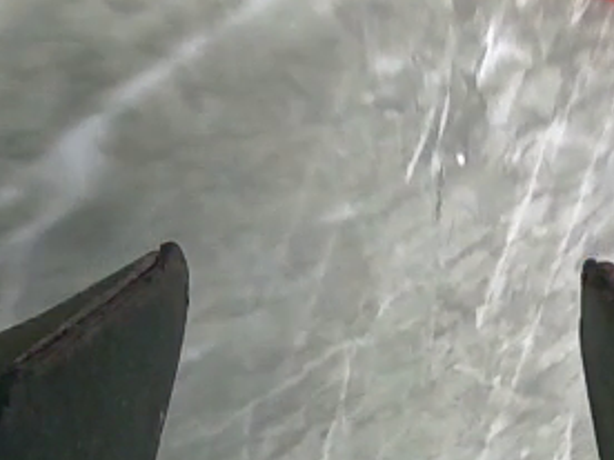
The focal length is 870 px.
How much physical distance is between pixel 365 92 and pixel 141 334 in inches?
5.37

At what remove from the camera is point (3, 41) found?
194 mm

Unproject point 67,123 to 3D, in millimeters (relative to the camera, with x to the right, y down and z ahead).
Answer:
(-54, -25, 206)

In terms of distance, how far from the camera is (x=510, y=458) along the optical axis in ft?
1.049

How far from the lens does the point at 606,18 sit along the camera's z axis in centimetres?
30.0

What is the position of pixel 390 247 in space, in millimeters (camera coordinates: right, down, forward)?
(26, 5, 267)

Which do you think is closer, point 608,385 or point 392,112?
point 608,385

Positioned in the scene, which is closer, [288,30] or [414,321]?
[288,30]

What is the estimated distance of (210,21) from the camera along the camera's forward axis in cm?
21.9

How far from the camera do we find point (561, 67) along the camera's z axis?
29.3 centimetres

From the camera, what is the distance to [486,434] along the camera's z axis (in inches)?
12.19

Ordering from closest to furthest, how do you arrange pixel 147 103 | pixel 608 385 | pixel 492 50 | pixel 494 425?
1. pixel 608 385
2. pixel 147 103
3. pixel 492 50
4. pixel 494 425

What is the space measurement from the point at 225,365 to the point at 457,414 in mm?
96

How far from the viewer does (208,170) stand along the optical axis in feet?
0.747

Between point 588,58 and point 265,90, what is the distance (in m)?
0.133

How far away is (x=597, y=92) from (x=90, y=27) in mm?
186

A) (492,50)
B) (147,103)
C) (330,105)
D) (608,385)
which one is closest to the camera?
(608,385)

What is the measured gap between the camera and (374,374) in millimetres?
274

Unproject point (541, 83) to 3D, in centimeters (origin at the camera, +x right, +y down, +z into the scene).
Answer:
(8.0, -5.0, 28.9)

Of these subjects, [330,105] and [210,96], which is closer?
[210,96]

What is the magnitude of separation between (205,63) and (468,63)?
90 millimetres

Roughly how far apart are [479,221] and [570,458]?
119 millimetres

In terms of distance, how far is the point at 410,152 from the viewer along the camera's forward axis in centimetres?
26.4
